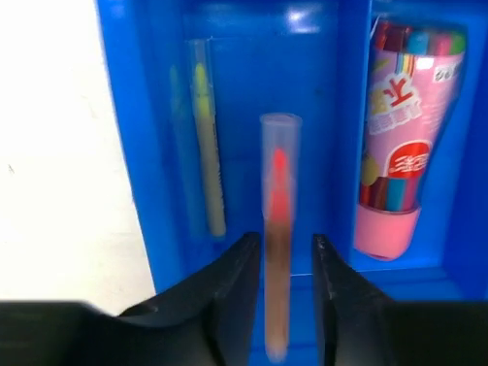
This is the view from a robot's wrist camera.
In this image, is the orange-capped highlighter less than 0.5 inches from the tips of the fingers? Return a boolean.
False

